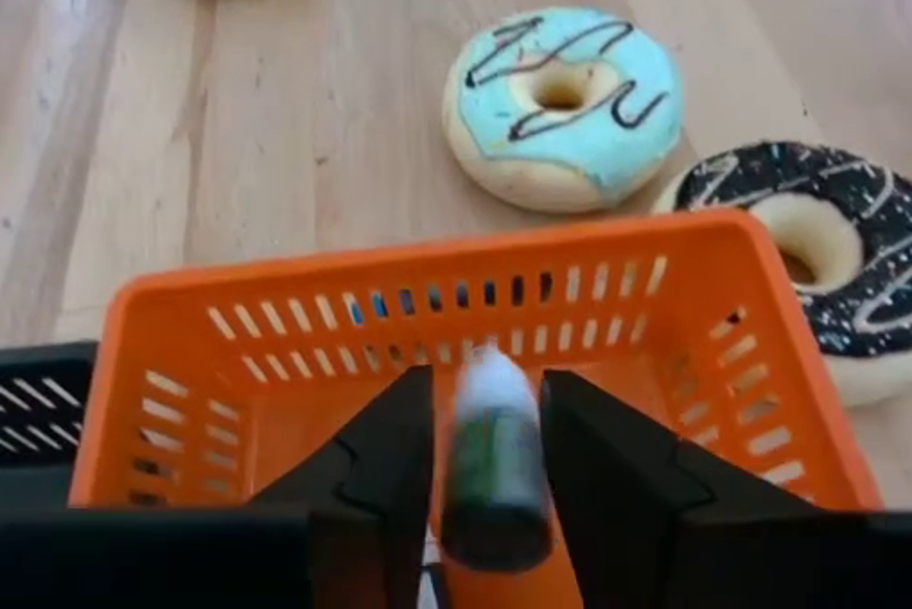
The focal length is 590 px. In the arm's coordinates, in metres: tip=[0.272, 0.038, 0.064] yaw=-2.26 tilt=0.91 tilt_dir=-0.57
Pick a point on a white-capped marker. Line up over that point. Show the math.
White-capped marker: pixel (496, 457)
Where the gripper would land: (485, 390)
Gap right in the picture ≈ 0.001 m
Gap up in the picture ≈ -0.015 m
Picture right, in the arm's axes = (cos(yaw), sin(yaw)) = (cos(-2.26), sin(-2.26)) = (-0.636, -0.772)
Picture up, in the arm's axes = (-sin(yaw), cos(yaw)) = (0.772, -0.636)
Move = gap right × picture right + gap up × picture up = 0.001 × (-0.636, -0.772) + (-0.015) × (0.772, -0.636) = (-0.012, 0.009) m
Goal = tip + move = (0.272, 0.038) + (-0.012, 0.009) = (0.260, 0.047) m
Length of the move = √((-0.012)² + 0.009²) = 0.015 m
Lined up before the move (within 0.02 m)? 0.015 < 0.02, so yes
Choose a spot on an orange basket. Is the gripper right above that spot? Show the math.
Orange basket: pixel (302, 324)
Where the gripper would land: (485, 390)
Gap right in the picture ≈ -0.048 m
Gap up in the picture ≈ 0.029 m
Picture right, in the arm's axes = (cos(yaw), sin(yaw)) = (cos(-2.26), sin(-2.26)) = (-0.636, -0.772)
Picture up, in the arm's axes = (-sin(yaw), cos(yaw)) = (0.772, -0.636)
Move = gap right × picture right + gap up × picture up = -0.048 × (-0.636, -0.772) + 0.029 × (0.772, -0.636) = (0.053, 0.019) m
Goal = tip + move = (0.272, 0.038) + (0.053, 0.019) = (0.325, 0.057) m
Length of the move = √(0.053² + 0.019²) = 0.056 m
Lined up (within 0.02 m)? 0.056 ≥ 0.02, so no
